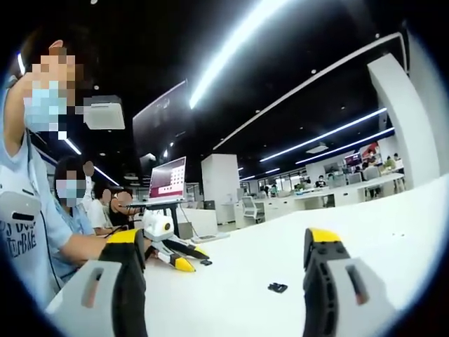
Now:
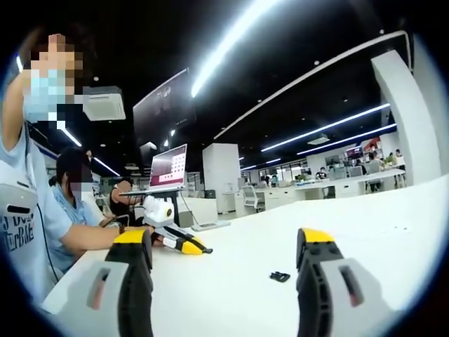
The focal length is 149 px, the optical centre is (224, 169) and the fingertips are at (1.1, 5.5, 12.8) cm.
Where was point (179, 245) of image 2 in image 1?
[172, 260]
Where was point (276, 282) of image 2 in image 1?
[274, 293]
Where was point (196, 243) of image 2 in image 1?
[195, 255]
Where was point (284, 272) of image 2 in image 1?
[282, 283]
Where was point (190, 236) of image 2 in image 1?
[192, 248]
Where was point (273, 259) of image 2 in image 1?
[272, 270]
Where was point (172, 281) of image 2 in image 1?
[171, 293]
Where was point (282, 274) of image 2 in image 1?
[280, 285]
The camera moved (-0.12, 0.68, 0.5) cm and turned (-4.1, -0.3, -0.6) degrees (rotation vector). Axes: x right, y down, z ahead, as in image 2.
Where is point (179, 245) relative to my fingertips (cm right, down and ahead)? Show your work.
In image 1: (172, 260)
Lens distortion: too large to triangulate
Estimated depth ≈ 29.6 cm
Right of the camera ≈ -10.3 cm
Down from the camera ≈ 17.4 cm
From the fingertips = (right, down, depth) - fingertips = (-10.3, 17.4, 29.6) - (1.1, 5.5, 12.8) = (-11.4, 11.9, 16.8) cm
Would closing now pinch that exact spot? no
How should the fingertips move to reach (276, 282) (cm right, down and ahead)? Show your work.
In image 1: (274, 293)
Lens distortion: too large to triangulate
Estimated depth ≈ 16.3 cm
Right of the camera ≈ 7.8 cm
Down from the camera ≈ 16.8 cm
From the fingertips = (right, down, depth) - fingertips = (7.8, 16.8, 16.3) - (1.1, 5.5, 12.8) = (6.7, 11.3, 3.5) cm
Would closing now pinch that exact spot? no
